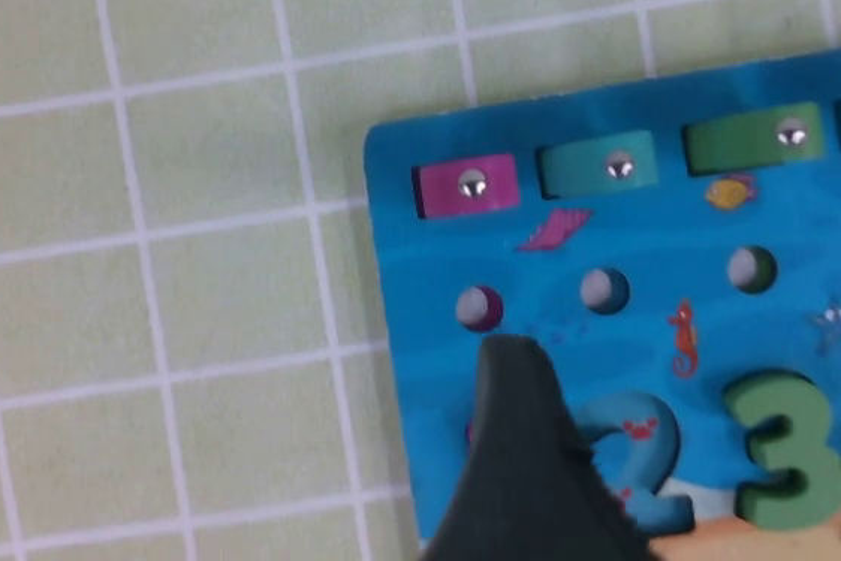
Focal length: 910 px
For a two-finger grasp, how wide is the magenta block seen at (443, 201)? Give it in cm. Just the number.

1.3

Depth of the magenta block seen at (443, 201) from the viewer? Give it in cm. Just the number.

22.0

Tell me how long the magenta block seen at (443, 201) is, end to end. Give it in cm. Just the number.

2.3

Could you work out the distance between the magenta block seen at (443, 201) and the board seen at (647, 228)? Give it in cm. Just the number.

5.7

